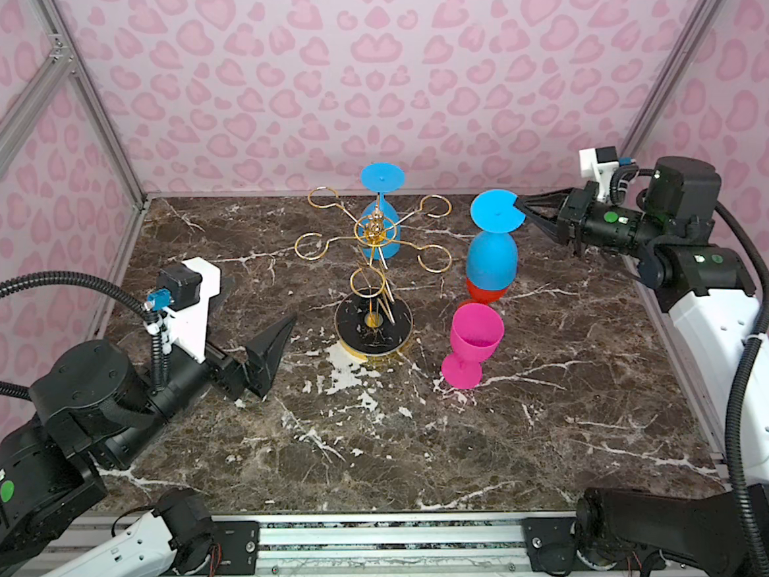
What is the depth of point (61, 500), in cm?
38.3
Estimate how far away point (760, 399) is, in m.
0.427
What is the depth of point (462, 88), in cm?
105.0
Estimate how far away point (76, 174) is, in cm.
102.0
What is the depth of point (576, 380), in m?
0.920
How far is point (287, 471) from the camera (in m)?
0.822
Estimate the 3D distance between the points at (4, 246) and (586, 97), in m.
1.156
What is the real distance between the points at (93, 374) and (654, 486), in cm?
86.8
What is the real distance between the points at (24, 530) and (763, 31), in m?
1.171
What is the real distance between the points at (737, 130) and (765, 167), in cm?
9.8
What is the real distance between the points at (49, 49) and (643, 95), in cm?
120.2
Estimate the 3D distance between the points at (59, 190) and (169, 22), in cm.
38.8
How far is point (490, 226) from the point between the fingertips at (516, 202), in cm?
5.3
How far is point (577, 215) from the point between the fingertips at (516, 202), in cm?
10.8
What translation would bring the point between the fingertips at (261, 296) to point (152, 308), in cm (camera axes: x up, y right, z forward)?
0.7, -6.6, -13.8
